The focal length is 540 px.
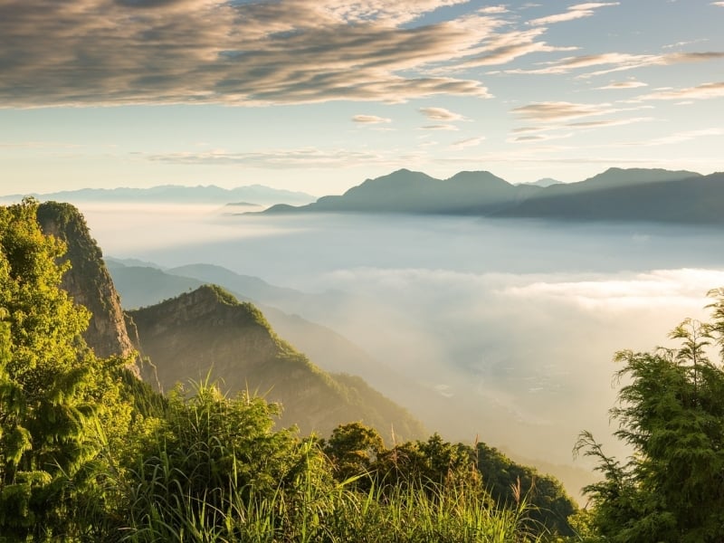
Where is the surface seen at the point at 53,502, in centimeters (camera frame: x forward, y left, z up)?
(906, 513, -385)

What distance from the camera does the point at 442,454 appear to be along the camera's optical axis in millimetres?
30953

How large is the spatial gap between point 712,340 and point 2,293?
58.5 feet

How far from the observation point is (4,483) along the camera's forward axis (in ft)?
34.5

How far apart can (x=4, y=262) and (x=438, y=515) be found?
11.8 meters

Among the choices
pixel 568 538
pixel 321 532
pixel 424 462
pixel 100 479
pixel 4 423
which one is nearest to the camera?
pixel 321 532

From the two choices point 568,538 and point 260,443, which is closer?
point 260,443

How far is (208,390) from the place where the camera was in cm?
691

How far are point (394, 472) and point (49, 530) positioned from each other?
23072 millimetres

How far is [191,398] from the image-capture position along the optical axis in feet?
22.5

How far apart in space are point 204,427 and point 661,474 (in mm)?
12399

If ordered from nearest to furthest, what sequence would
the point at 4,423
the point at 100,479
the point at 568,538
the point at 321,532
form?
the point at 321,532
the point at 100,479
the point at 4,423
the point at 568,538

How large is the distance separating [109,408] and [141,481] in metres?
11.0

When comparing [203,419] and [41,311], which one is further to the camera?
[41,311]

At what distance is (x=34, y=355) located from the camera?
12414mm

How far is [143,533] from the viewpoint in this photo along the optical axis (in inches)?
209

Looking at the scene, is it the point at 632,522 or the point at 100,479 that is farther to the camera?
the point at 632,522

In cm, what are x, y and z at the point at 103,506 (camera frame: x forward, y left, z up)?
(601, 285, -259)

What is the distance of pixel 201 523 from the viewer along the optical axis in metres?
5.08

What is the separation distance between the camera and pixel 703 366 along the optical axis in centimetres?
1410

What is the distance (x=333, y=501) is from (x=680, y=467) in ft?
35.6

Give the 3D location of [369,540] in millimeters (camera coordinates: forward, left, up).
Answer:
(5785, -82, -2861)

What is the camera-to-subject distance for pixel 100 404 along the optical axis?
12766mm
